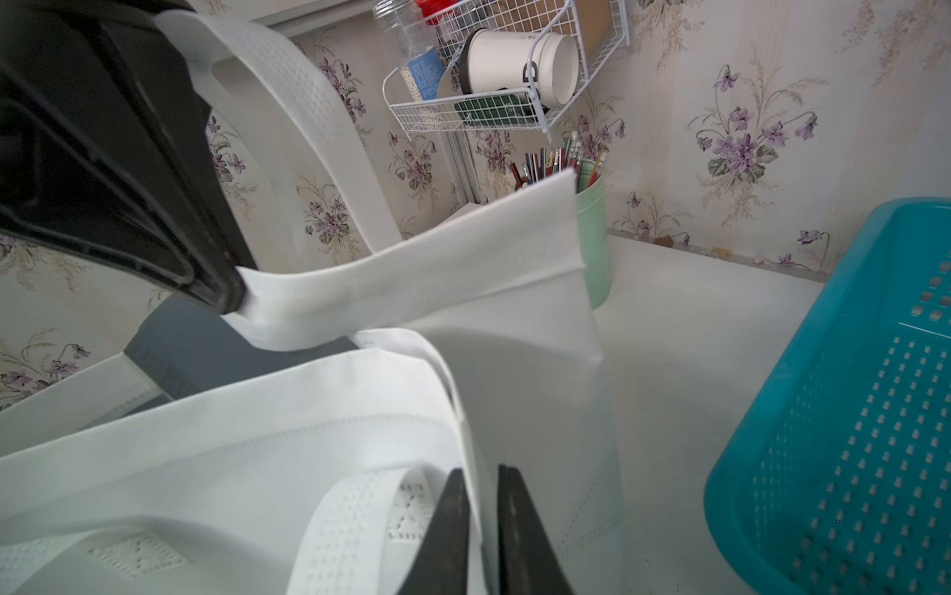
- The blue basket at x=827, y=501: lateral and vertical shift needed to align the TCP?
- Right 24.9 cm, then down 14.2 cm.
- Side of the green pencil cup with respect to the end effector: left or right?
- Right.
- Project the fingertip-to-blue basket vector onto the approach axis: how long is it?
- 9.2 cm.
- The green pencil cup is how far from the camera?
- 35.2 cm.
